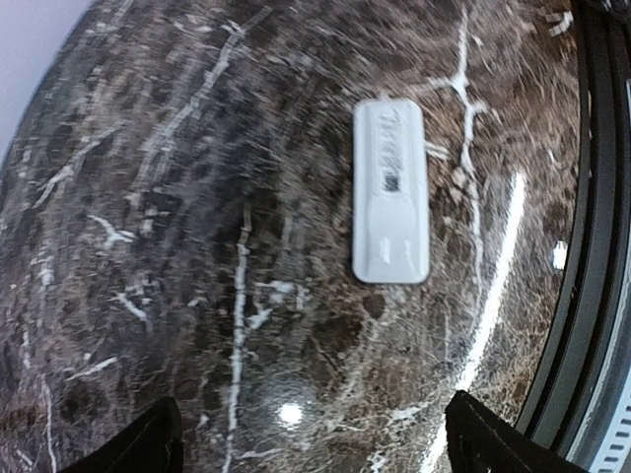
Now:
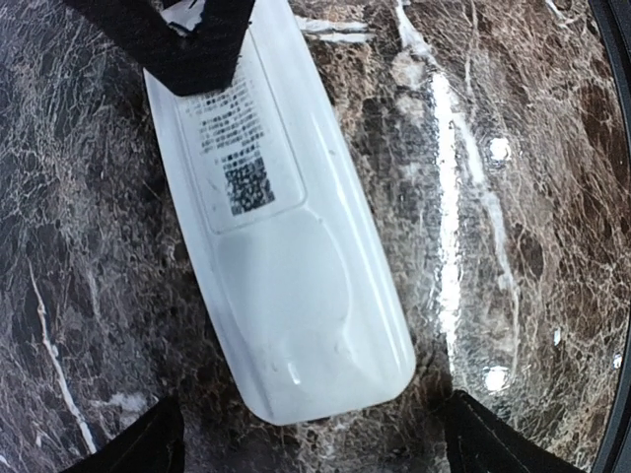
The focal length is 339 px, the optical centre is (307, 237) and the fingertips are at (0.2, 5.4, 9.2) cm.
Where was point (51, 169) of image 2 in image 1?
[279, 163]
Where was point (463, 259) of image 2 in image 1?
[459, 263]
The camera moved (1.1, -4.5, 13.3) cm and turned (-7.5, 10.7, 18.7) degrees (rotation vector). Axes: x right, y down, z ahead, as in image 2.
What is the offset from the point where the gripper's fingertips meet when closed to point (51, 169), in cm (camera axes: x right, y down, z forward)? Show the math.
Match in image 1: (279, 163)
Lens distortion: too large to triangulate
Estimated depth: about 10.5 cm
Right of the camera: about -10.0 cm
Down from the camera: about -2.7 cm
Offset = (right, down, depth) - fingertips = (-10.0, -2.7, 10.5) - (0.2, 5.4, 9.2) = (-10.2, -8.1, 1.3) cm
Would the fingertips close on that exact spot? no
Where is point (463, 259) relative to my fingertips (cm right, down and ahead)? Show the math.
Match in image 1: (459, 263)
Lens distortion: too large to triangulate
Estimated depth: about 9.5 cm
Right of the camera: about 4.7 cm
Down from the camera: about 0.7 cm
Offset = (right, down, depth) - fingertips = (4.7, 0.7, 9.5) - (0.2, 5.4, 9.2) = (4.5, -4.7, 0.3) cm
Would the fingertips close on that exact spot? no
